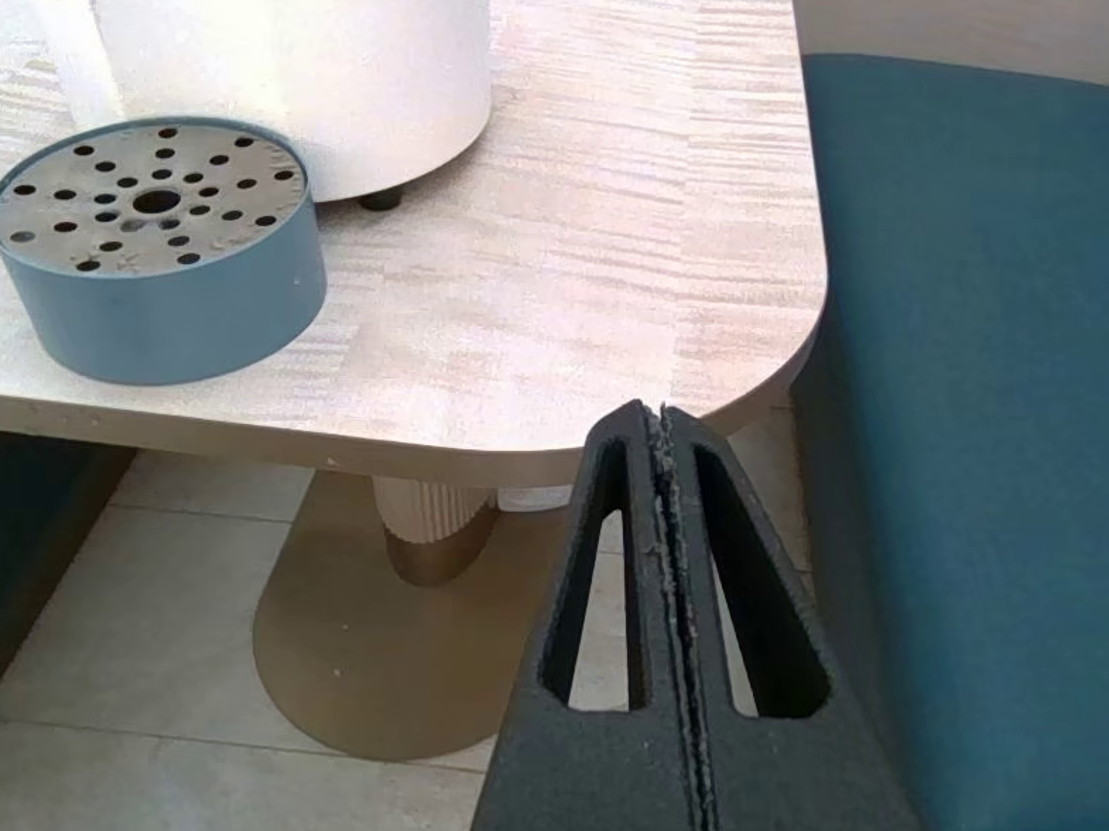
- the round perforated drip tray @ <153, 231> aperture needed: 12.0 centimeters
- the table pedestal @ <392, 626> distance from the round perforated drip tray @ <153, 231>: 80.6 centimeters
